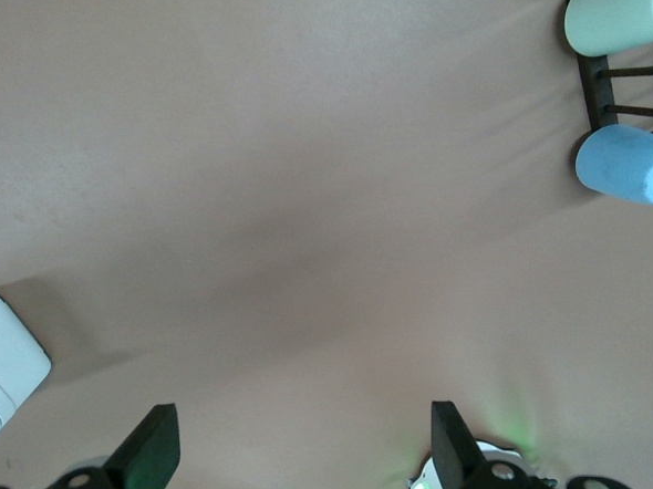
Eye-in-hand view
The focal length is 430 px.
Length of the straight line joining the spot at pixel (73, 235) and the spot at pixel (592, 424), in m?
0.846
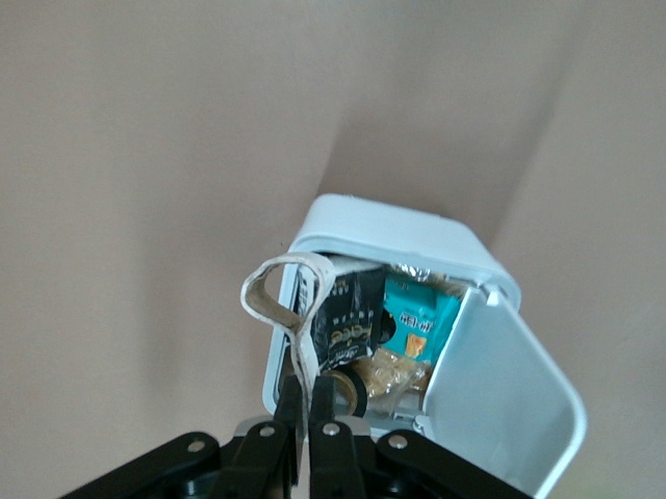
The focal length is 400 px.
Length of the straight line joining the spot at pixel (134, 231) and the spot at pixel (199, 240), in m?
0.061
